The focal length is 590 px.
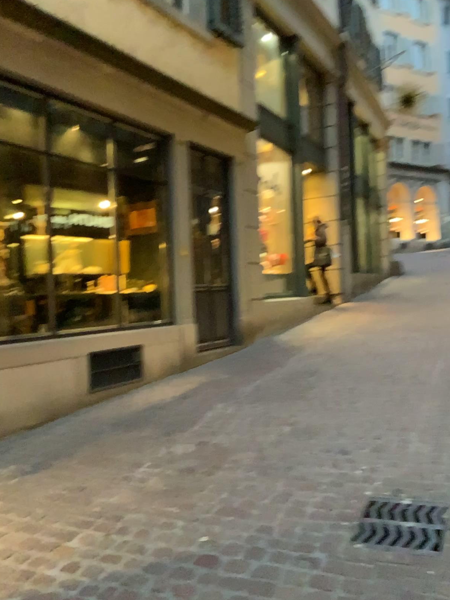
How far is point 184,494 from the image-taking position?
3064 mm

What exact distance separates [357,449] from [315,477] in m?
0.47

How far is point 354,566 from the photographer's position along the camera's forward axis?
2.32 m

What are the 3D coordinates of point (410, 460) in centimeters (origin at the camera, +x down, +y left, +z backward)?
(89, -103, -334)

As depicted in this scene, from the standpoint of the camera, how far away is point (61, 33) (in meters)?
4.55

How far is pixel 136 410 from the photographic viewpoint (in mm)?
4615

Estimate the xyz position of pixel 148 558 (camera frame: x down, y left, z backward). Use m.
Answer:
(1.05, 0.31, -2.45)

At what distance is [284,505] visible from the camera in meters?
2.89

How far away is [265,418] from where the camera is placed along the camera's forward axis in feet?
14.0

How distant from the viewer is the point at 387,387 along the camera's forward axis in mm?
4783

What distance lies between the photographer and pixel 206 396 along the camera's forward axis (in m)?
4.92

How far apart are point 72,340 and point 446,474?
2986 mm

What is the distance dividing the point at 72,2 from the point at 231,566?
4.33m

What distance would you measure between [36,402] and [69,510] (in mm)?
1682

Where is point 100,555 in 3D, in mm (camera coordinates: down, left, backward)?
(1057, 516, -2498)

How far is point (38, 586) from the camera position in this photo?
2.30 meters
